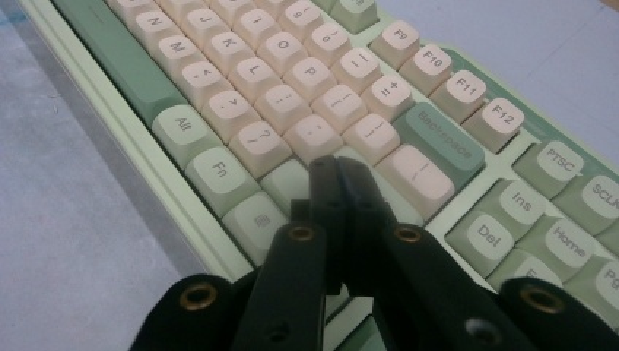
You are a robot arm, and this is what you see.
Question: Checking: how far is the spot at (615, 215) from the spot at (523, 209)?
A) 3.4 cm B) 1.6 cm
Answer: A)

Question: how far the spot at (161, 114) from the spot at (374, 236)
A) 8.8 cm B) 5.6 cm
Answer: A)

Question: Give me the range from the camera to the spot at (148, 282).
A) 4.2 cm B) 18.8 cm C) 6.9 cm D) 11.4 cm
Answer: D)

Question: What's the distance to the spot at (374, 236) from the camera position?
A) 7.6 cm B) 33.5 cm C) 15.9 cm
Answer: A)

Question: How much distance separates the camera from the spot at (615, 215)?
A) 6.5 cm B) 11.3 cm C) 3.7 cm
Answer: B)

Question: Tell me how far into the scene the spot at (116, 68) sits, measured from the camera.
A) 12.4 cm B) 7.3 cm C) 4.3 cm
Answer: A)

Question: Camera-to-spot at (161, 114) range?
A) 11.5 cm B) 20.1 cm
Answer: A)

